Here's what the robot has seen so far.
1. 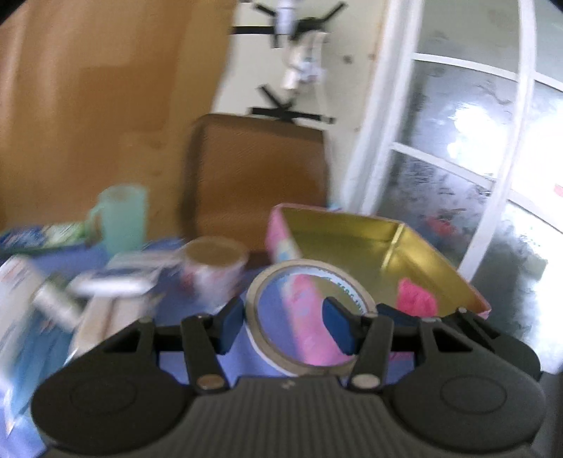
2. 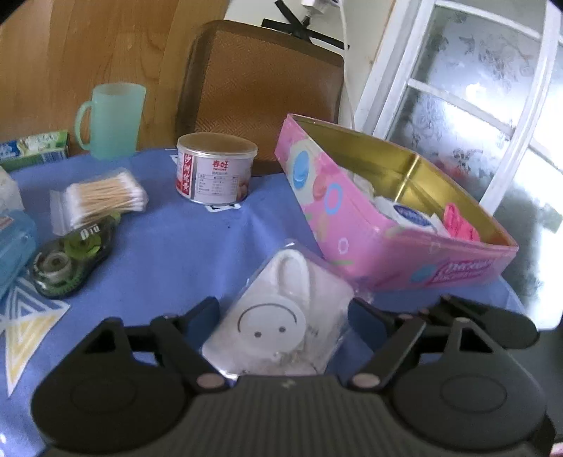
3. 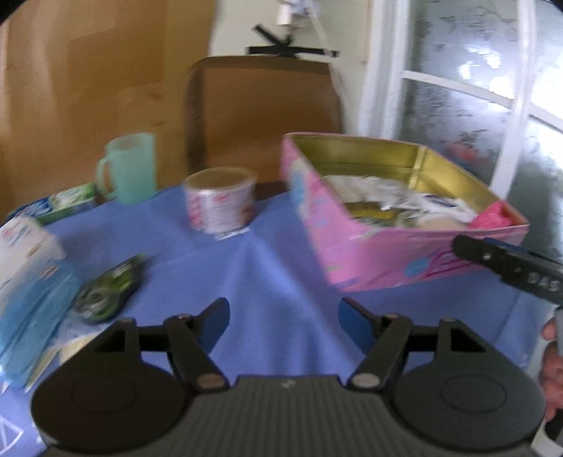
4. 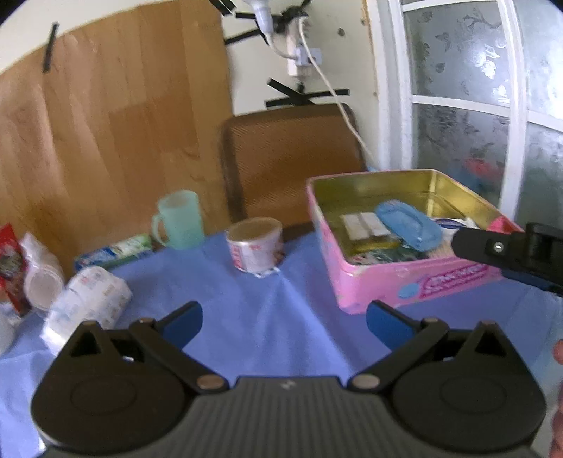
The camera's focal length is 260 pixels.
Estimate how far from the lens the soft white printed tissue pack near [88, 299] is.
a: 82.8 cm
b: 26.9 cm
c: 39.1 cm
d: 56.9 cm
b
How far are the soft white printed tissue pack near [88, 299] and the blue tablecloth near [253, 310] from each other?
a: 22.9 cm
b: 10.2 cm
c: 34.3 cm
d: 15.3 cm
a
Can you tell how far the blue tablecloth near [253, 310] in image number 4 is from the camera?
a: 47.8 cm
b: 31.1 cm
b
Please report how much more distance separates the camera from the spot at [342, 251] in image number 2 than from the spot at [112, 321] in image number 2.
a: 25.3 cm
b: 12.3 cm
b
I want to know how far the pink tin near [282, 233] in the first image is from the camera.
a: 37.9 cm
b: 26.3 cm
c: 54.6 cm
a
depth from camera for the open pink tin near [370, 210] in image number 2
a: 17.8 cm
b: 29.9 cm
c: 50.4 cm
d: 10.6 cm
a
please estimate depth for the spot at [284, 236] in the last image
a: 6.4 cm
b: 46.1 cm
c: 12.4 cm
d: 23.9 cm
b
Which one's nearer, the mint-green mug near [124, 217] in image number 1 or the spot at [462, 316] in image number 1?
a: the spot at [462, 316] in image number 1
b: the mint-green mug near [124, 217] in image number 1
a
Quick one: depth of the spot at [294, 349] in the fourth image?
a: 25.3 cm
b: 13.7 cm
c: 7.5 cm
a
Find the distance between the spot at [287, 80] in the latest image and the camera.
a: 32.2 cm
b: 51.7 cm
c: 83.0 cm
b
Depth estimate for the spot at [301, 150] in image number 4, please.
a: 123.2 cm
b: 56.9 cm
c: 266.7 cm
b
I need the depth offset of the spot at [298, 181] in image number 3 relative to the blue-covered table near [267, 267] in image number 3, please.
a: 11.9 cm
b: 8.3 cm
b
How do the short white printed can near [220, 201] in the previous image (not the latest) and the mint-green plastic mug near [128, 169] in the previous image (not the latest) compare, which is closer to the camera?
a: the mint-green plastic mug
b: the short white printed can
b
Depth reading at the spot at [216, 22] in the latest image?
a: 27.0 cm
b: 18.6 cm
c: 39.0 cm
c
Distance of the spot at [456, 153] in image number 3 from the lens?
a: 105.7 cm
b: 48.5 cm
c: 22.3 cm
b
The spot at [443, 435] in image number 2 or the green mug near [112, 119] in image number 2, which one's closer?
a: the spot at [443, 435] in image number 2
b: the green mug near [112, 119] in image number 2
a
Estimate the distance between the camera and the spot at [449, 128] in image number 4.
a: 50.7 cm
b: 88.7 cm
a
